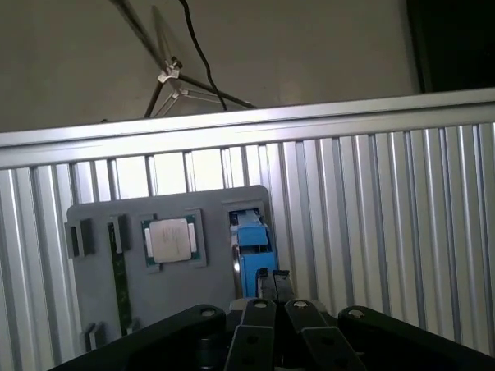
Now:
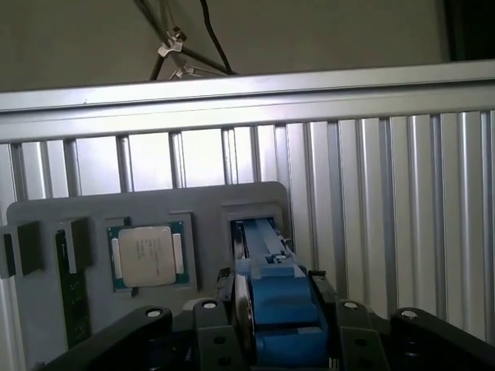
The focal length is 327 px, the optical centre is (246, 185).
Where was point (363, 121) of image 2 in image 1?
[321, 140]
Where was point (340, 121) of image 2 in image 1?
[304, 141]
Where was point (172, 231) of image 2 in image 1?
[188, 222]
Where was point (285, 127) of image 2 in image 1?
[265, 146]
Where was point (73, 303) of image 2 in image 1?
[118, 275]
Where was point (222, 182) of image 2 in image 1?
[222, 186]
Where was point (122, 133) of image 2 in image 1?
[149, 153]
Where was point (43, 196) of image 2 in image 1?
[92, 200]
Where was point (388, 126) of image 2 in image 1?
[339, 143]
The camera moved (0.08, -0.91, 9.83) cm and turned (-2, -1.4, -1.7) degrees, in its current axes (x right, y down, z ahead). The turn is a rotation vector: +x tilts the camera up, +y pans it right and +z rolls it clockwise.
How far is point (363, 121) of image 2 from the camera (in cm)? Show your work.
Same point in image 1: (321, 140)
Lens distortion: small
Corrected for the turn = (321, 140) rotated by (2, 1.4, 1.7) degrees = (331, 130)
Shift in x = 331 - 363 = -32 px
Pixels from centre = 331 - 246 = 85 px
Depth = (focal length * move right - pixels from centre * move ahead) / shift = (327 * 0.08 - 85 * 9.83) / (-32) = (26.16 - 835.55) / (-32) = -809.39 / (-32) = 25.3 cm
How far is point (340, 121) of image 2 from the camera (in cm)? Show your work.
Same point in image 1: (304, 141)
Lens distortion: small
Corrected for the turn = (304, 141) rotated by (2, 1.4, 1.7) degrees = (314, 131)
Shift in x = 314 - 340 = -26 px
Pixels from centre = 314 - 246 = 68 px
Depth = (focal length * move right - pixels from centre * move ahead) / shift = (327 * 0.08 - 68 * 9.83) / (-26) = (26.16 - 668.44) / (-26) = -642.28 / (-26) = 24.7 cm
